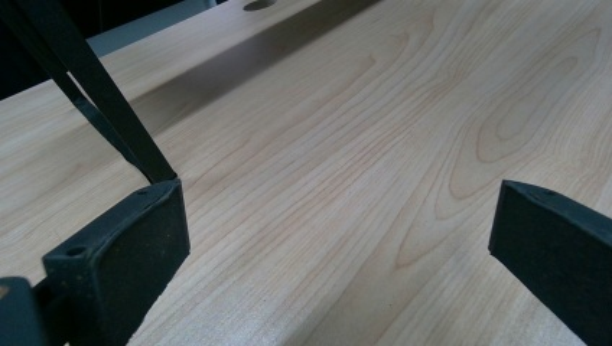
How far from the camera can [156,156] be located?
205 mm

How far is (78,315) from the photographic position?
61mm
